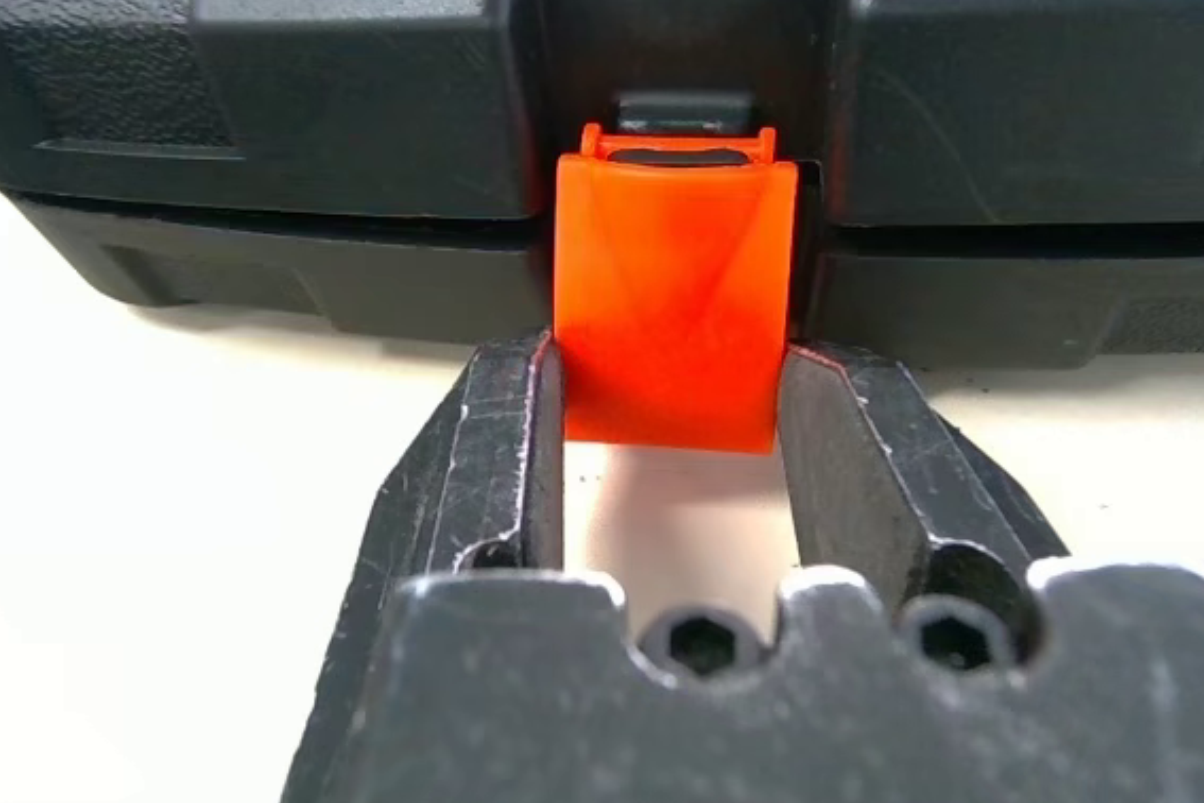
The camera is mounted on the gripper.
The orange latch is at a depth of 3.7 inches.
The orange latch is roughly 1.0 inches across.
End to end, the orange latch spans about 1.5 inches.
